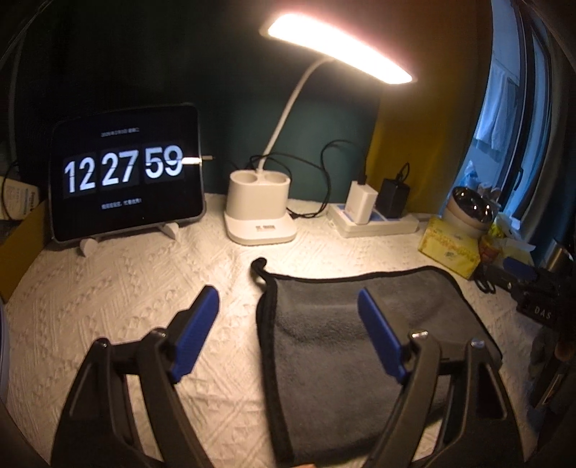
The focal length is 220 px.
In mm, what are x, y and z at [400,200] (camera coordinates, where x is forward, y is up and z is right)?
(366, 61, 209)

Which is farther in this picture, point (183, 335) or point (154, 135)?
point (154, 135)

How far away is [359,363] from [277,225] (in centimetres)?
22.2

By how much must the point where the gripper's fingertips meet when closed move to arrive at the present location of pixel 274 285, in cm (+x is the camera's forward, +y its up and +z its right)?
(8.3, -1.6, -1.2)

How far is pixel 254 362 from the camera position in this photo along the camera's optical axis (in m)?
0.17

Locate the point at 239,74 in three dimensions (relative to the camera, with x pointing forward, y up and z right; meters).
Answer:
(0.266, 0.241, -0.072)

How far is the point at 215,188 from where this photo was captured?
38.3 cm

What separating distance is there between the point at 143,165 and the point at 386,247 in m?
0.40

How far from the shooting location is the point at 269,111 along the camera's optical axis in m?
0.30

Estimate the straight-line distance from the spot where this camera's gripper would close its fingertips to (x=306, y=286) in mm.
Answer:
111

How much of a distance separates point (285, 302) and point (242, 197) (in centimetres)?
17.1

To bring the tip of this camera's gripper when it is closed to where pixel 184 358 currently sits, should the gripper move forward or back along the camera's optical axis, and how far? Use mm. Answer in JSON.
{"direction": "back", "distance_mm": 63}

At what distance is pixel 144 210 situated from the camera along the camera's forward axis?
262 millimetres

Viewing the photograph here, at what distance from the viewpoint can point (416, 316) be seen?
0.686 feet

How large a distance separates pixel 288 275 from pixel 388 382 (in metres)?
0.16

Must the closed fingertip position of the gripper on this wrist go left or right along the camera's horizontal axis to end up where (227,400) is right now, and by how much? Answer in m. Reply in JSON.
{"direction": "left", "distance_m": 0.046}

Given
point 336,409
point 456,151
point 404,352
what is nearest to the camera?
point 404,352

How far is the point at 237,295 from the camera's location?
0.737 feet

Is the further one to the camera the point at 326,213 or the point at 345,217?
the point at 326,213

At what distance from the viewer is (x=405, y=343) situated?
0.215 feet

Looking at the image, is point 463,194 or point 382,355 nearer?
point 382,355

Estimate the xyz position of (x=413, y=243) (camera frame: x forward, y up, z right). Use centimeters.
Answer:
(37.3, -2.0, 24.4)

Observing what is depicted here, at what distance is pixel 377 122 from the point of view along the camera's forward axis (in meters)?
0.35

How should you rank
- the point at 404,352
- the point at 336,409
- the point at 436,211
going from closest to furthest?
the point at 404,352
the point at 336,409
the point at 436,211

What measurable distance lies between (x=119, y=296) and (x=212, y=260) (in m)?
0.12

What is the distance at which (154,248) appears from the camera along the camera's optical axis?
0.25m

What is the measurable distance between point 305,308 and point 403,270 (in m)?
0.18
